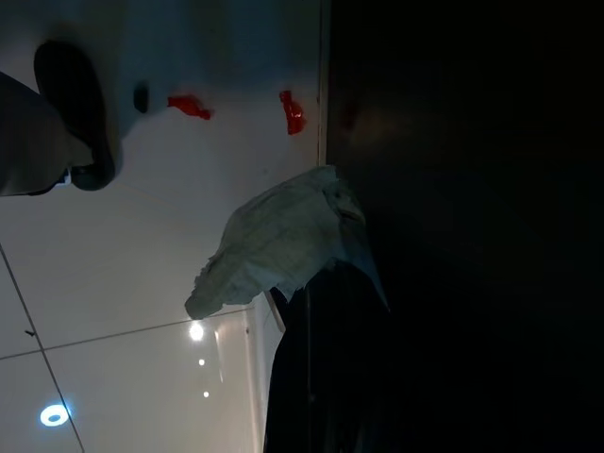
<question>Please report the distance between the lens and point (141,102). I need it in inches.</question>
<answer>It's roughly 22.0 in from the lens.</answer>
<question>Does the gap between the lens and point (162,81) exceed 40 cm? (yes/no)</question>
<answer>yes</answer>
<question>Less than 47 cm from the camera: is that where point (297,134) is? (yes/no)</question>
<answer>no</answer>
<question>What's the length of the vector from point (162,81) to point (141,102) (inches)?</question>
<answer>Roughly 1.7 in in a straight line.</answer>
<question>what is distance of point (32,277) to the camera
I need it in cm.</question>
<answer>Estimated at 63.4 cm.</answer>
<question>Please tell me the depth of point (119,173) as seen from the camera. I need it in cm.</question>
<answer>Around 58.8 cm.</answer>
